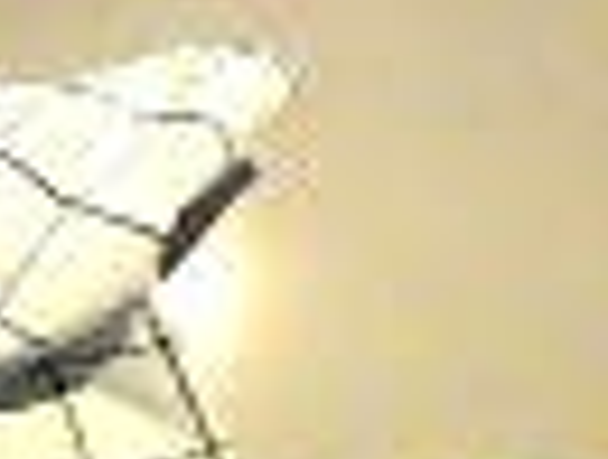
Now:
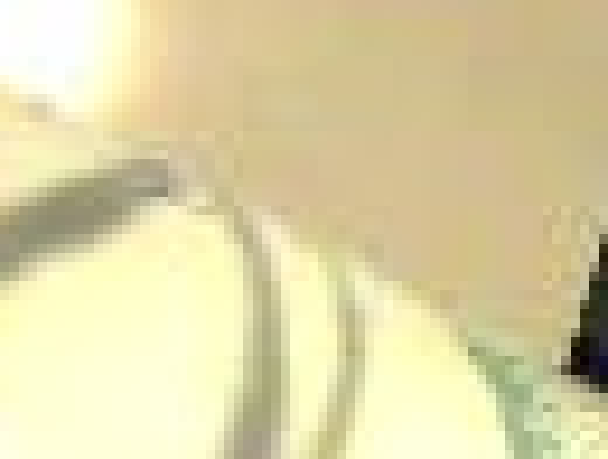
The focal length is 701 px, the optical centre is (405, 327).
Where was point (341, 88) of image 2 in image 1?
[530, 270]
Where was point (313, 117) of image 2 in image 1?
[516, 297]
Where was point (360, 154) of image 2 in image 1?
[558, 319]
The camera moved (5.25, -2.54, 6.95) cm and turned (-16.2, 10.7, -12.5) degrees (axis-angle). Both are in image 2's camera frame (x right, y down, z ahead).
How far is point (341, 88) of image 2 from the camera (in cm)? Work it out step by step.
Same point in image 1: (530, 270)
Lens distortion: too large to triangulate
Estimated depth ~ 36.1 cm
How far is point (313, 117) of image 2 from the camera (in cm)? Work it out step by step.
Same point in image 1: (516, 297)
Lens distortion: small
Corrected for the turn = (516, 297) rotated by (16.2, -10.7, 12.5) degrees = (413, 105)
Disparity in x = 413 - 313 = 100 px
Pixels from centre = 413 - 405 = 8 px
Depth = (focal length * move right - pixels from centre * move ahead) / disparity = (701 * 5.25 - 8 * 6.95) / 100 = (3680.25 - 55.6) / 100 = 3624.65 / 100 = 36.2 cm
